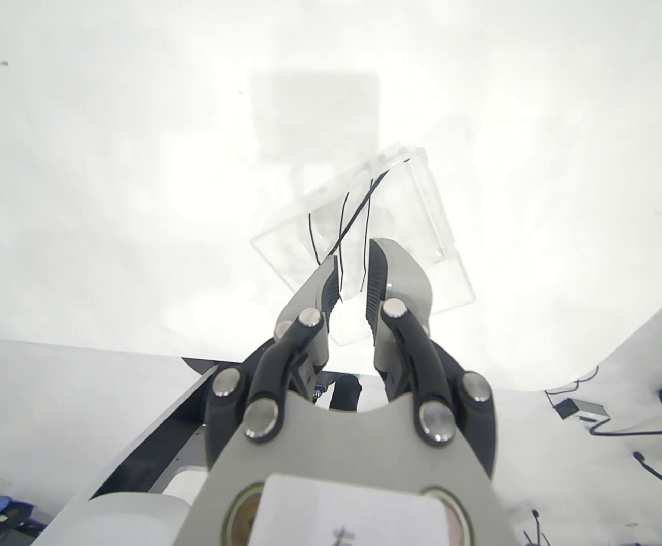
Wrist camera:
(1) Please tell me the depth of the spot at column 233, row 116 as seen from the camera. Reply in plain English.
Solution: Somewhere near 13 cm.
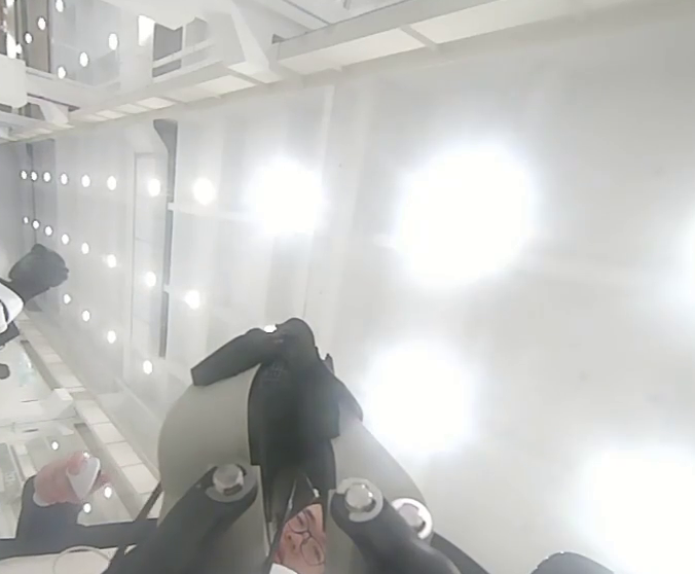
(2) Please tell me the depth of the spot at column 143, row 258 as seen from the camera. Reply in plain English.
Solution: Somewhere near 665 cm.
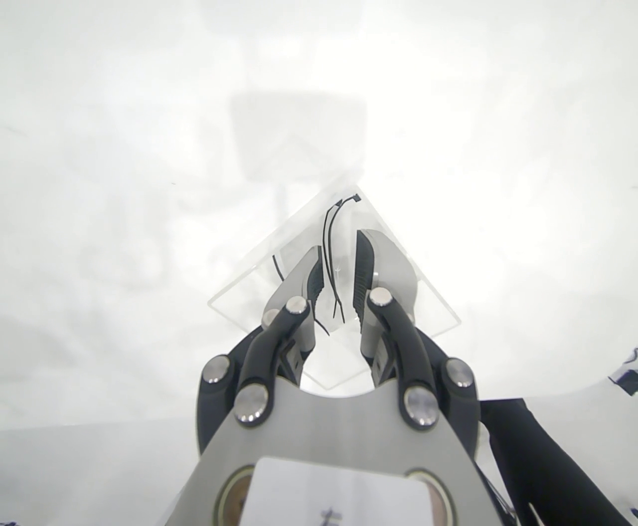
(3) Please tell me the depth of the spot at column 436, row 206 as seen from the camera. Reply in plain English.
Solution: Somewhere near 14 cm.
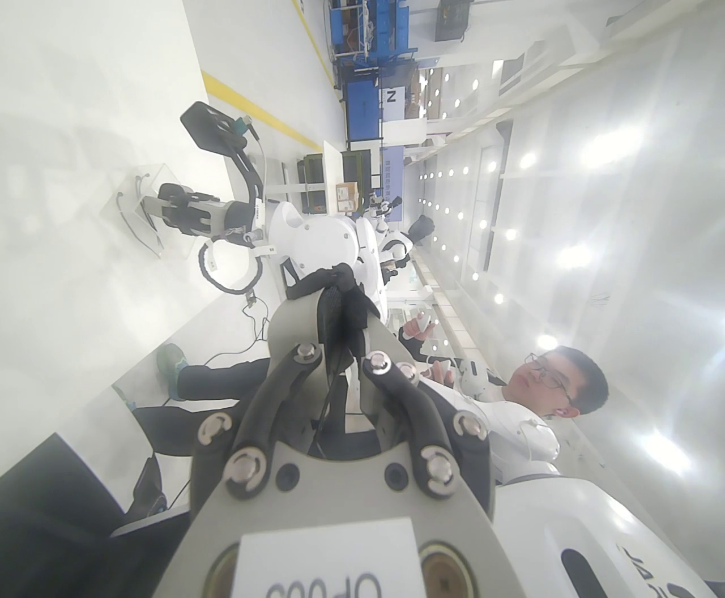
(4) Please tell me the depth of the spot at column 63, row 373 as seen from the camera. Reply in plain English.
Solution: Somewhere near 26 cm.
